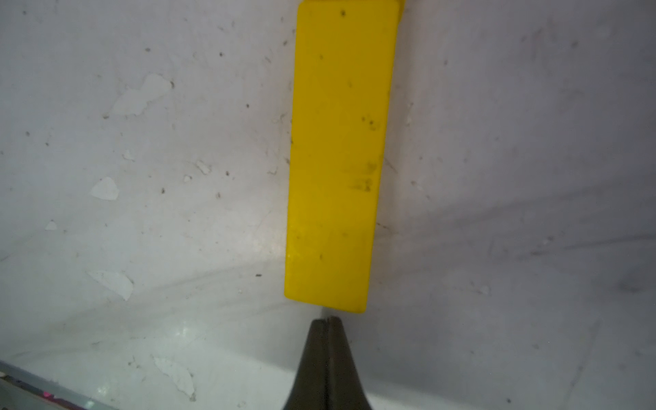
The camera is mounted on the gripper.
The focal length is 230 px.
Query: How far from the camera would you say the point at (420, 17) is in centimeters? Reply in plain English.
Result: Roughly 8 cm.
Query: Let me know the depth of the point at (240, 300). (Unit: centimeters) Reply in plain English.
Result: I'd estimate 11 cm.
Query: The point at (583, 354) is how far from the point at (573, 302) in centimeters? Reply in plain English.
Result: It's about 2 cm.
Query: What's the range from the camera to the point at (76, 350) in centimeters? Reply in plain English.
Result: I'd say 14 cm.
